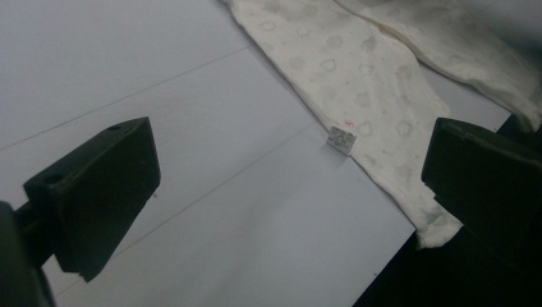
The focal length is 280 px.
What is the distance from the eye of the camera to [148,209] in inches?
6.46

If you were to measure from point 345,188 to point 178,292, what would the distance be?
4.95 inches

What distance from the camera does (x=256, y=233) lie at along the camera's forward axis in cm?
17.1

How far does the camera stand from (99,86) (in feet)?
0.64

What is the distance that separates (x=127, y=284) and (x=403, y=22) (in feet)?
1.13

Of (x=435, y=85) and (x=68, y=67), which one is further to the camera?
(x=435, y=85)

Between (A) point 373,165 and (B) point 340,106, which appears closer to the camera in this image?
(A) point 373,165

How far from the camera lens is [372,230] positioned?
189 mm

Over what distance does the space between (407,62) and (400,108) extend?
55mm

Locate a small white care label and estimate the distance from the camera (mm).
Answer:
[341, 138], 202 mm

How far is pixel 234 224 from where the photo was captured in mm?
171

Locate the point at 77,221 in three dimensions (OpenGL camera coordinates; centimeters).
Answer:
(-4.1, -1.4, -5.8)

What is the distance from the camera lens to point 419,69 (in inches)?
10.62

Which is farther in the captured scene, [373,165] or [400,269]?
[373,165]

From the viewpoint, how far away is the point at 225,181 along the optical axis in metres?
0.18

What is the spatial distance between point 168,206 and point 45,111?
0.339 ft

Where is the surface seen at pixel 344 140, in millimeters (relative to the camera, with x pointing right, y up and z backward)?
(53, 10, -201)

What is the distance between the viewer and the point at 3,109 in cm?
17.3
